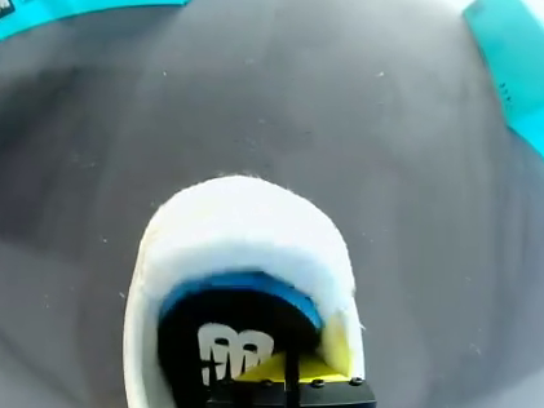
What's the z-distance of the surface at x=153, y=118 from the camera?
around 173 mm
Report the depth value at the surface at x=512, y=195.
around 229 mm
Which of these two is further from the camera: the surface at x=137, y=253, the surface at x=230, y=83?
the surface at x=230, y=83
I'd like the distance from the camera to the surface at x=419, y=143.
around 209 mm
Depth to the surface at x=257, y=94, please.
around 191 mm
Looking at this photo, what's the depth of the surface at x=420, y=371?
around 160 mm
